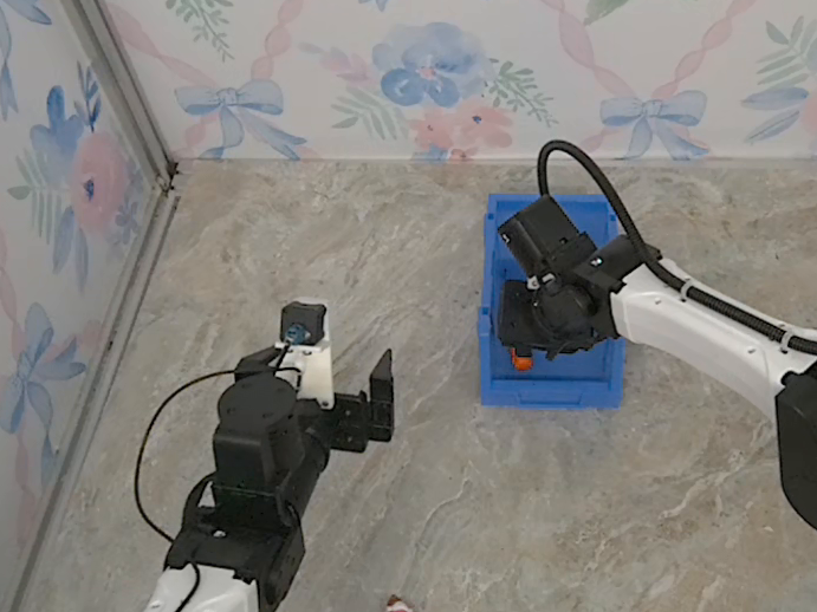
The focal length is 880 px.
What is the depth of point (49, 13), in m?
0.997
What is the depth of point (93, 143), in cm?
110.6
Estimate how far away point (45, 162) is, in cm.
99.0
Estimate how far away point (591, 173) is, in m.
0.774
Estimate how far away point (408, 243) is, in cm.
114.2
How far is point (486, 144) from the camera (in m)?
1.239
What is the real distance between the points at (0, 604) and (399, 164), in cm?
68.4
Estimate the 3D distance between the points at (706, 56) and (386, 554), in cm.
70.8
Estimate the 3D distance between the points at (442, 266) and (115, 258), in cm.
43.9
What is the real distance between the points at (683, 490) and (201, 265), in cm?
65.6
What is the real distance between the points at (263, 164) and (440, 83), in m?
0.279
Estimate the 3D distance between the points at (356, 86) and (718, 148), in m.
0.508
